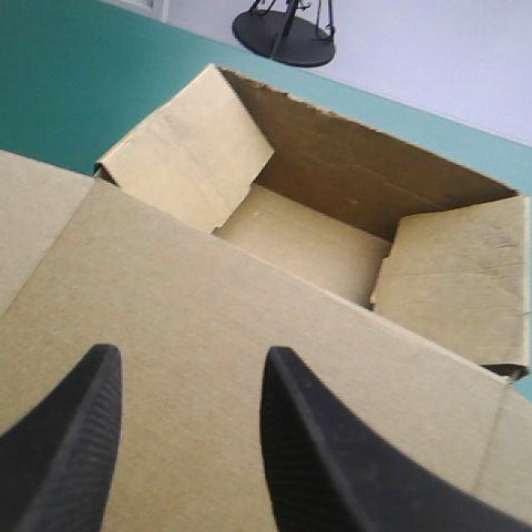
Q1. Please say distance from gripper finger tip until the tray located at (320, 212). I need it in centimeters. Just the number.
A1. 42.5

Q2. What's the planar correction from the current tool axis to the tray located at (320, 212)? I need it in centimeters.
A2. 12.6 right / 8.7 down

